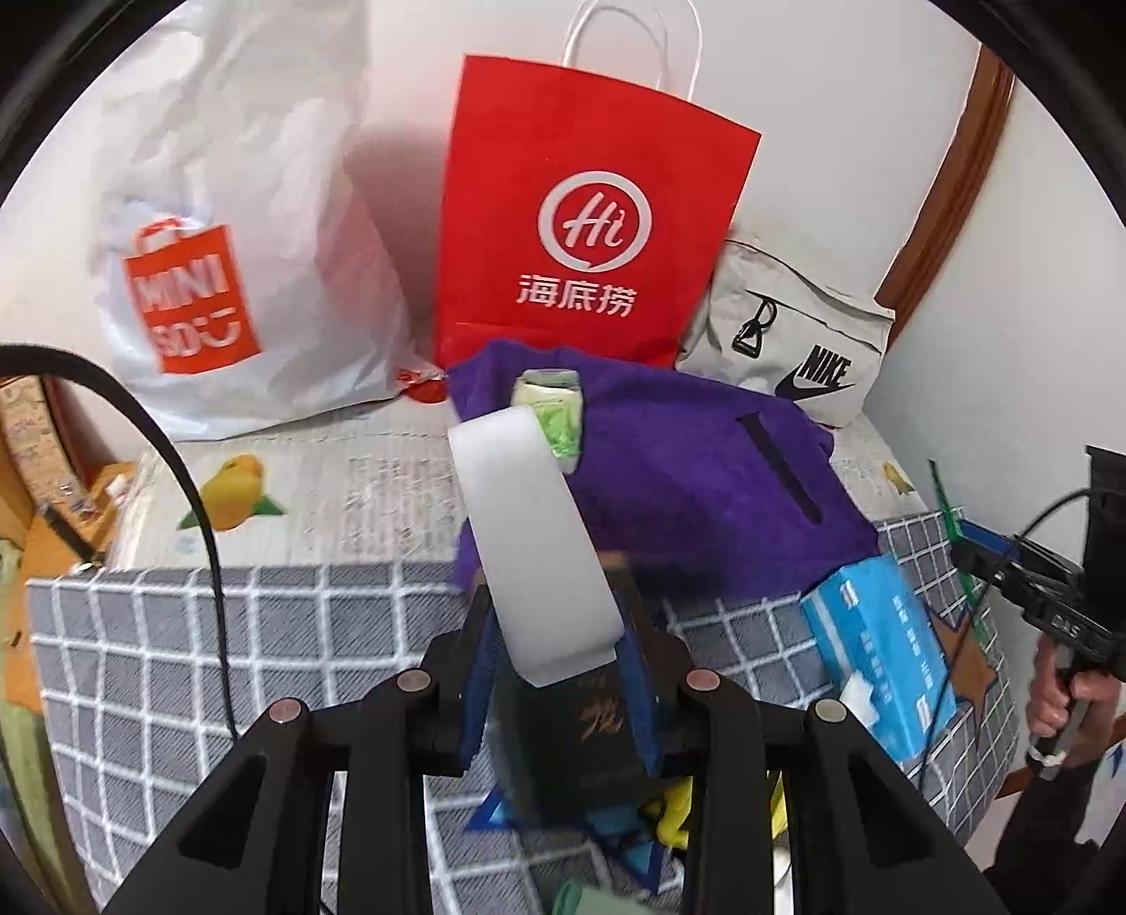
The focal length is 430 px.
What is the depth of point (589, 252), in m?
0.29
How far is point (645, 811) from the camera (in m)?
0.18
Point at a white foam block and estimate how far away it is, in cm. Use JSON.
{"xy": [557, 611], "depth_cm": 10.1}
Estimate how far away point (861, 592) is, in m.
0.24
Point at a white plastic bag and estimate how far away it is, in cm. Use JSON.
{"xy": [252, 303], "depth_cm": 18.0}
